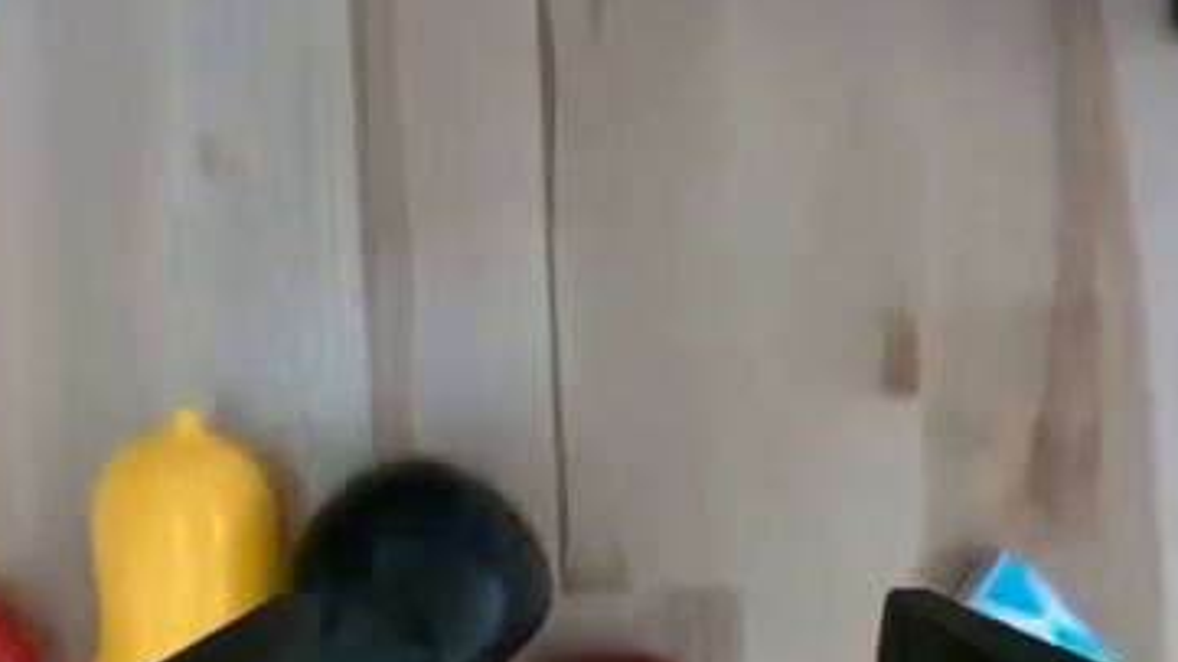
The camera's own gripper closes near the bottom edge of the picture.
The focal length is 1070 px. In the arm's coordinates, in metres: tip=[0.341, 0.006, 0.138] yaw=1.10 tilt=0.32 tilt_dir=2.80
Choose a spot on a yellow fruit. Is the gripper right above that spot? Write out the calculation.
Yellow fruit: at (184, 497)
Going straight down, the gripper lands at: (594, 526)
Offset right in the picture ~ -0.088 m
Offset up in the picture ~ 0.009 m
Picture right, in the arm's axes = (cos(yaw), sin(yaw)) = (cos(1.10), sin(1.10)) = (0.454, 0.891)
Picture up, in the arm's axes = (-sin(yaw), cos(yaw)) = (-0.891, 0.454)
Move = offset right * picture right + offset up * picture up = -0.088 * (0.454, 0.891) + 0.009 * (-0.891, 0.454) = (-0.048, -0.074) m
New position = tip + move = (0.341, 0.006) + (-0.048, -0.074) = (0.293, -0.068) m
Distance to move = sqrt((-0.048)**2 + (-0.074)**2) = 0.088 m
Lined up (within 0.02 m)? 0.088 >= 0.02, so no
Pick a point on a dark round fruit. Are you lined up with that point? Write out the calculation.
Dark round fruit: at (422, 562)
Going straight down, the gripper lands at: (594, 526)
Offset right in the picture ~ -0.034 m
Offset up in the picture ~ -0.003 m
Picture right, in the arm's axes = (cos(yaw), sin(yaw)) = (cos(1.10), sin(1.10)) = (0.454, 0.891)
Picture up, in the arm's axes = (-sin(yaw), cos(yaw)) = (-0.891, 0.454)
Move = offset right * picture right + offset up * picture up = -0.034 * (0.454, 0.891) + (-0.003) * (-0.891, 0.454) = (-0.013, -0.032) m
New position = tip + move = (0.341, 0.006) + (-0.013, -0.032) = (0.328, -0.026) m
Distance to move = sqrt((-0.013)**2 + (-0.032)**2) = 0.035 m
Lined up (within 0.02 m)? 0.035 >= 0.02, so no
